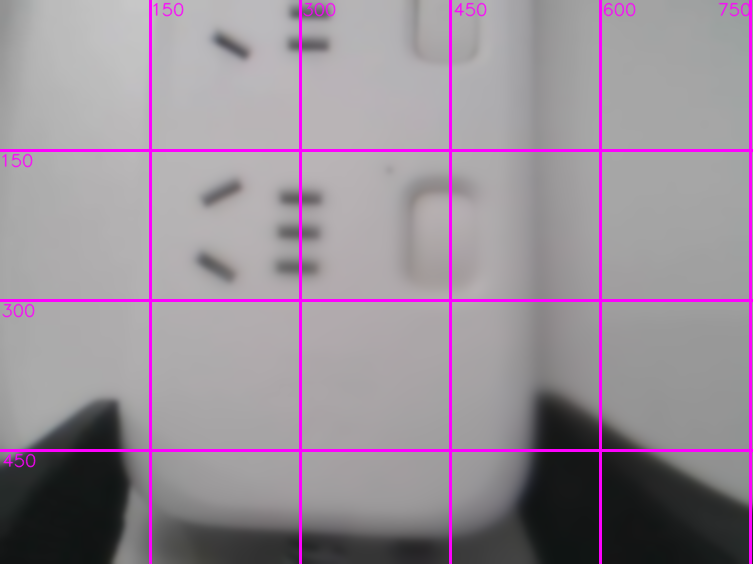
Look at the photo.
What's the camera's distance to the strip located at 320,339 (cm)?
11.0 cm

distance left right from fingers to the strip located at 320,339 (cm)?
Left 0.1 cm

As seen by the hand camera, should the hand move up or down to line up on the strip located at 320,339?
Up

